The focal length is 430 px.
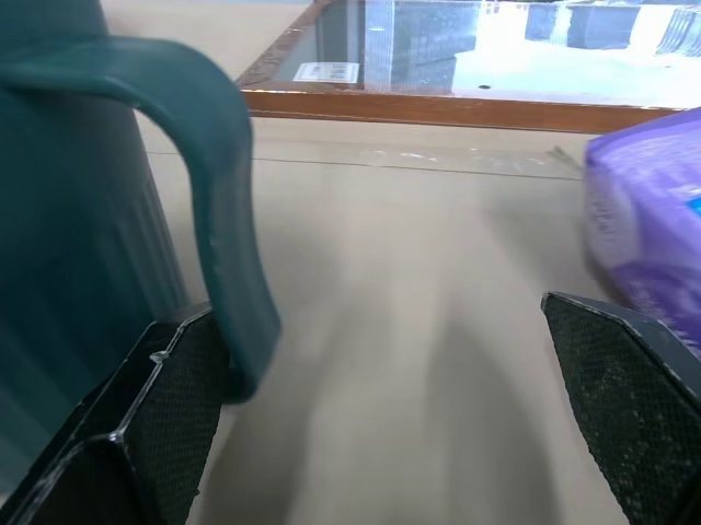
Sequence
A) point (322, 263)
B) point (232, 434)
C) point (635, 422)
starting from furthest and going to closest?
point (322, 263) > point (232, 434) > point (635, 422)

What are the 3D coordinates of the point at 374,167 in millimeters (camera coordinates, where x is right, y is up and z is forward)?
(14, 44, 202)

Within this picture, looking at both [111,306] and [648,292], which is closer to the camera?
[111,306]

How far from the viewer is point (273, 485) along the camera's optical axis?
9.5cm

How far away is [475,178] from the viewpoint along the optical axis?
194 millimetres

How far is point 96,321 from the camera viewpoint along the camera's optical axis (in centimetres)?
7.8

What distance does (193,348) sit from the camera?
0.073 m

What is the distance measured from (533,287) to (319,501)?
0.309 feet

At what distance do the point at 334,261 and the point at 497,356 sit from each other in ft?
0.206

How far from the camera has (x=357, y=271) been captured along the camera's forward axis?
0.490 ft

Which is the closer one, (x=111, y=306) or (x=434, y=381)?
(x=111, y=306)

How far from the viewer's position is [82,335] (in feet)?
0.251

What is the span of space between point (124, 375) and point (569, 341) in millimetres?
82

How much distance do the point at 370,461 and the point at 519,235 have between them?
104 millimetres

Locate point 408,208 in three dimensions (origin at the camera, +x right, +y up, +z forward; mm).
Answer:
(26, 22, 178)

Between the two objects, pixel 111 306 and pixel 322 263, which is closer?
pixel 111 306

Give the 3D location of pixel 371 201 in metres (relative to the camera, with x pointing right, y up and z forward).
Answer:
(0.011, 0.025, 0.181)

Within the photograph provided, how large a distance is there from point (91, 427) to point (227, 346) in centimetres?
2.9

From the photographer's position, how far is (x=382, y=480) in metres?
0.096

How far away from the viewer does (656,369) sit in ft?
0.214

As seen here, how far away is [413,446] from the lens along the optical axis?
10.2cm

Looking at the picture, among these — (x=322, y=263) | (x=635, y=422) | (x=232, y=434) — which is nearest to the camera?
(x=635, y=422)
